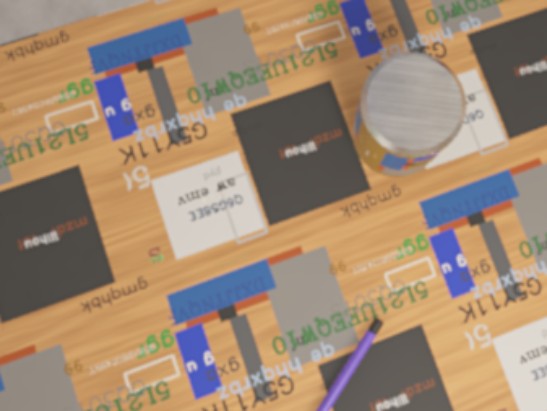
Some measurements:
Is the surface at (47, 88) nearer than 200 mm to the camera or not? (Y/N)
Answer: N
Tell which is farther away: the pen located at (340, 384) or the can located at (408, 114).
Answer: The pen
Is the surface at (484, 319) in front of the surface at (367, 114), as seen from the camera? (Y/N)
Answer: N
